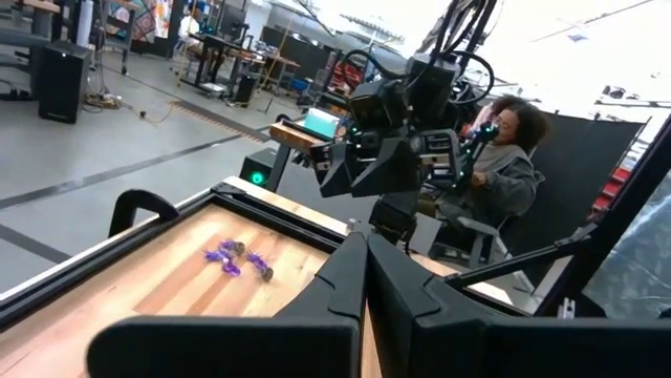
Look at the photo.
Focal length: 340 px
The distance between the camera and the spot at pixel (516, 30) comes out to 4.5 meters.
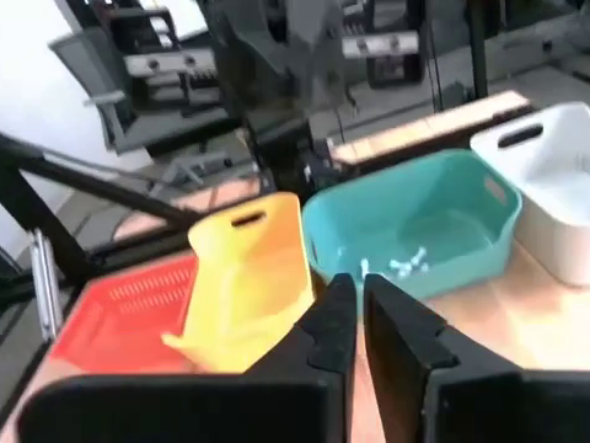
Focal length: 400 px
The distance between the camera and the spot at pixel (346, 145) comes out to 0.7 meters.
